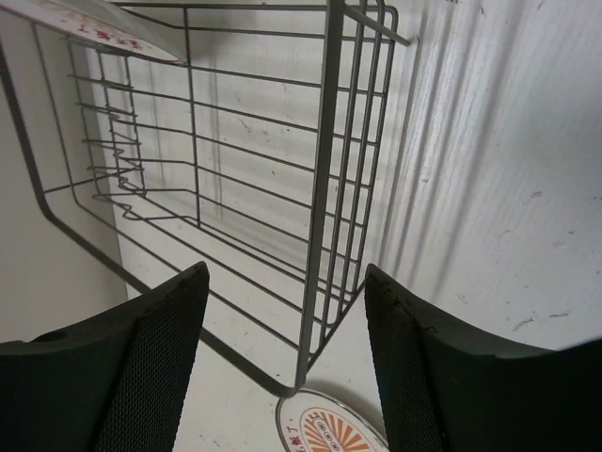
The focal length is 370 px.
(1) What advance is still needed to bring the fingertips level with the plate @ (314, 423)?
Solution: Around 1.5cm to go.
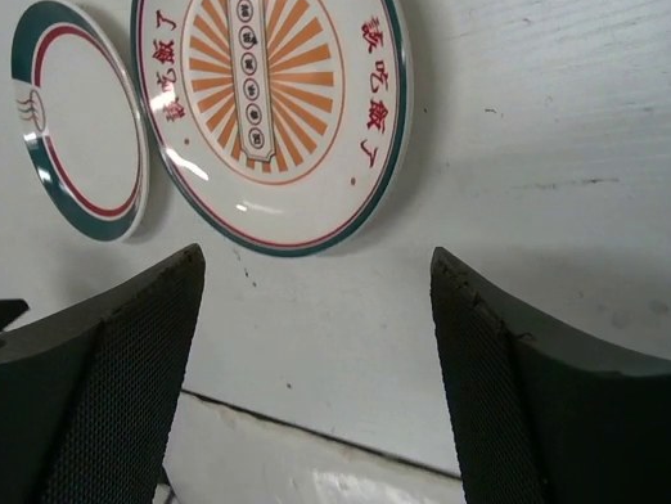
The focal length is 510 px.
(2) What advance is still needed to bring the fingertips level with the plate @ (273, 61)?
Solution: Around 12.9cm to go.
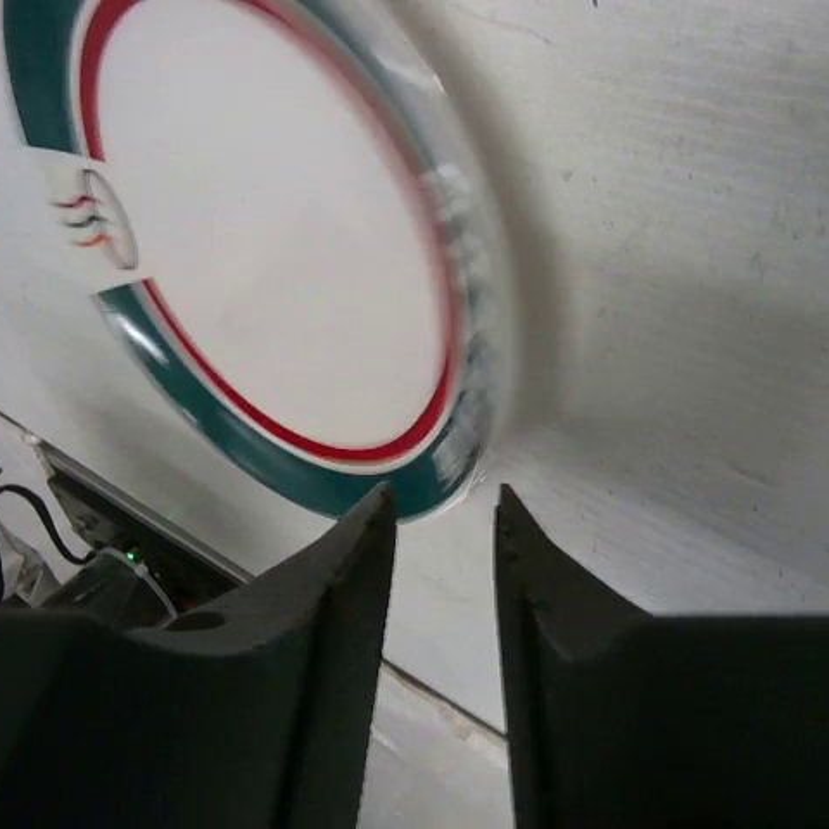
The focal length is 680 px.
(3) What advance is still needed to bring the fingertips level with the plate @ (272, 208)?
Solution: Around 7.8cm to go.
